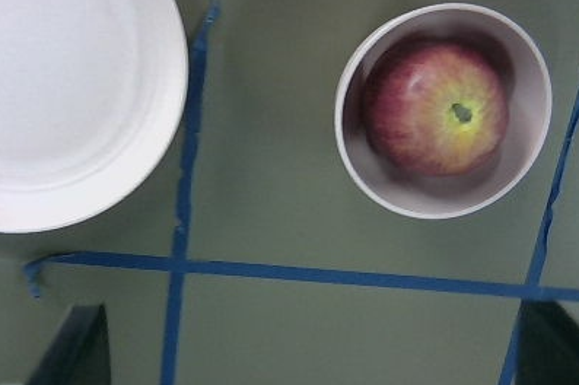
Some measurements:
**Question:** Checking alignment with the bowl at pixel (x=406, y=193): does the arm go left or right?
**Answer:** Right

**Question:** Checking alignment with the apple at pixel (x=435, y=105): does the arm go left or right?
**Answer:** Right

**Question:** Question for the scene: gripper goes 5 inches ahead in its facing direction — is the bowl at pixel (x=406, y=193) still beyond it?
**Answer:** Yes

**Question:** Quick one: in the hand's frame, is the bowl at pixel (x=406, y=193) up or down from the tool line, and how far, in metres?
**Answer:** Down 0.032 metres

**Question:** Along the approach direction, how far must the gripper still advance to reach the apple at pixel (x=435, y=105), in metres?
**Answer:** Around 0.204 metres

